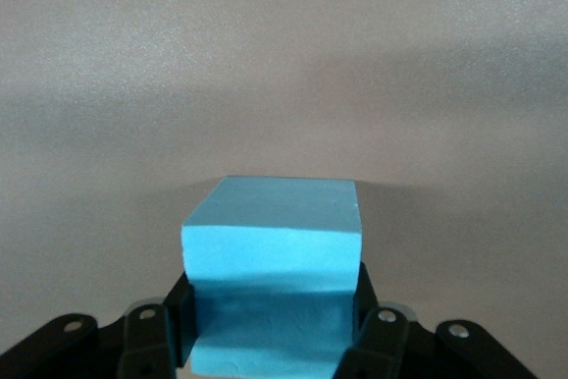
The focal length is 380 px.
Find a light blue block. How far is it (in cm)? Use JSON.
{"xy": [273, 243], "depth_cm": 12.8}
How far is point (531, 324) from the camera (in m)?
0.185
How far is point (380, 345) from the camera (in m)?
0.097
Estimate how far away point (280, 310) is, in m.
0.133
